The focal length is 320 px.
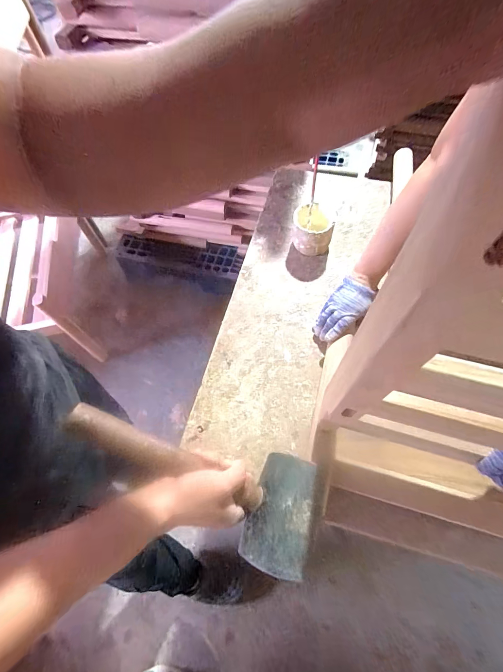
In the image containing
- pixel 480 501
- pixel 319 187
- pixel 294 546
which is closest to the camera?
pixel 294 546

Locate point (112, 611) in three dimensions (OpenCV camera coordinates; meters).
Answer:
(-0.445, 0.883, 1.026)

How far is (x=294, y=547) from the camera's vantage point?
37.9 cm

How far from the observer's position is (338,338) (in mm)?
584

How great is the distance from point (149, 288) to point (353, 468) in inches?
50.92

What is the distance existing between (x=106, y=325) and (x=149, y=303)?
0.714 feet

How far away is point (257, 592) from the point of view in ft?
3.304

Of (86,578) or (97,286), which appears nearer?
(86,578)

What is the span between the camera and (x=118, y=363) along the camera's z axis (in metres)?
1.335

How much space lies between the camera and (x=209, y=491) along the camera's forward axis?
1.217 ft

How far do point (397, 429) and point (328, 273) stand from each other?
16.33 inches

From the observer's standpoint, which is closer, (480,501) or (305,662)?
(480,501)

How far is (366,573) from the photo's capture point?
0.968m

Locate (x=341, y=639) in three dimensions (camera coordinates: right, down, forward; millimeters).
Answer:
(268, 908, 957)

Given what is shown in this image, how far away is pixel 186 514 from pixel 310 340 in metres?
0.388

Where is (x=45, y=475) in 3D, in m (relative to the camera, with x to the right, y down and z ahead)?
(-0.258, 0.175, 0.401)

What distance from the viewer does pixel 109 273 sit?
1.591m

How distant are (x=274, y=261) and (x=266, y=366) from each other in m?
0.257

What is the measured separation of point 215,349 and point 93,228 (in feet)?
4.481

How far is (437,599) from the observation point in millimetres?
992

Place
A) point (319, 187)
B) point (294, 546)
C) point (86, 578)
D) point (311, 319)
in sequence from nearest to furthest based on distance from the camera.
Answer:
point (86, 578) → point (294, 546) → point (311, 319) → point (319, 187)

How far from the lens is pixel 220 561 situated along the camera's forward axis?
1053mm
